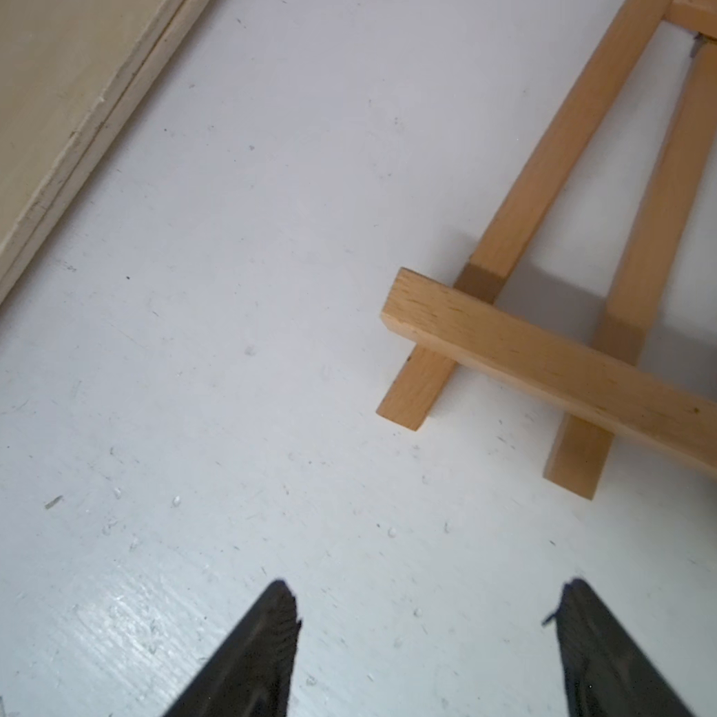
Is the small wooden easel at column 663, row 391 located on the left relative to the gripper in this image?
nope
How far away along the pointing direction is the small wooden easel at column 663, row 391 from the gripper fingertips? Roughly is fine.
75mm
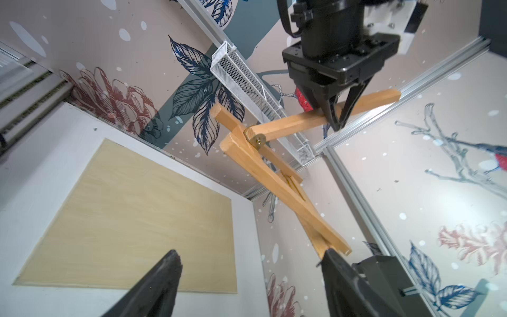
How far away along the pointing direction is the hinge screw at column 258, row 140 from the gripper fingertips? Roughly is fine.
126mm
